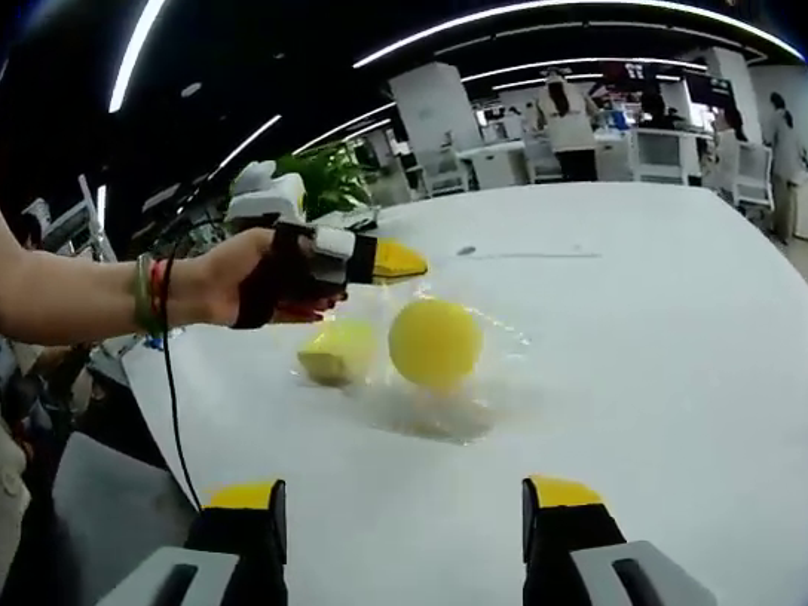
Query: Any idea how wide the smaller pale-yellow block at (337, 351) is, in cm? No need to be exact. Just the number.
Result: 10
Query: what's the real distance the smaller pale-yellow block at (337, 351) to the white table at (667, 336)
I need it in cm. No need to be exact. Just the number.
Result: 38
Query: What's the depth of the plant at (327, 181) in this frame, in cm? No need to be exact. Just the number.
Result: 74
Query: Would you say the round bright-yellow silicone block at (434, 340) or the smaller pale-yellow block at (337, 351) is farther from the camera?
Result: smaller pale-yellow block
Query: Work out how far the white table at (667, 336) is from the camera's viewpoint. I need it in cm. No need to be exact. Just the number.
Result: 25
